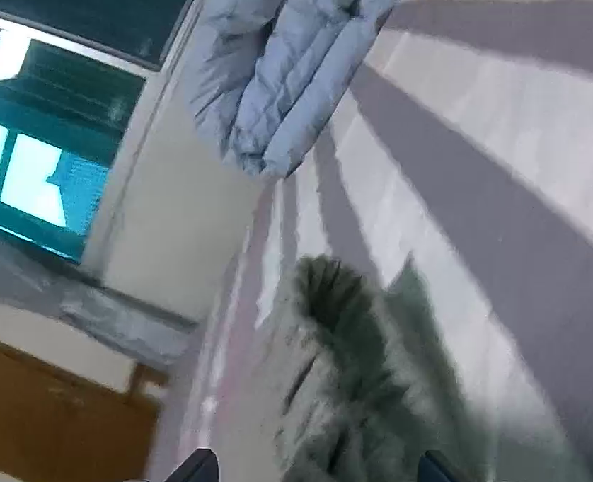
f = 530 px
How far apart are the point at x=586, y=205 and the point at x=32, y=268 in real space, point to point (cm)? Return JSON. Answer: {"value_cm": 196}
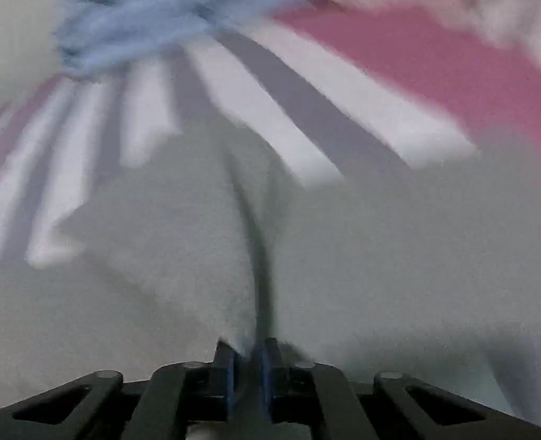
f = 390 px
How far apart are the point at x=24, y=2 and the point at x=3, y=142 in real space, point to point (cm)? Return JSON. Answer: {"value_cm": 106}
